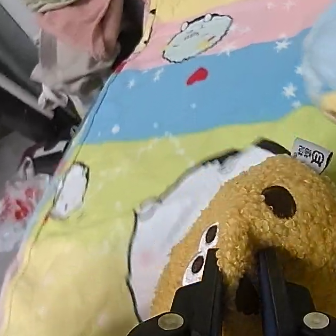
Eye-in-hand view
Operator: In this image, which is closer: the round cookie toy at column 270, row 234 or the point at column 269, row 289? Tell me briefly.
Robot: The nearer one is the point at column 269, row 289.
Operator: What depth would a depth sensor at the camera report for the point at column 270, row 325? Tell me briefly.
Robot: Approximately 74 mm.
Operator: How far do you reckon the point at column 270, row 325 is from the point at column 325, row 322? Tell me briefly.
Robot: Close to 14 mm.
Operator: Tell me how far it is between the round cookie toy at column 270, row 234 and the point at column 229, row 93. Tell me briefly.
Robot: I get 211 mm.
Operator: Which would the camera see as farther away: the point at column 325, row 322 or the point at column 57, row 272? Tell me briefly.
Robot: I think the point at column 57, row 272.
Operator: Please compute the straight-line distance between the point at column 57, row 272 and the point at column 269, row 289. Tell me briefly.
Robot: I get 248 mm.
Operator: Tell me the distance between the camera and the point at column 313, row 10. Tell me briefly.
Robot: That's 304 mm.
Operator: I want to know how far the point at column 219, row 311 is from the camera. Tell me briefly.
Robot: It's 82 mm away.
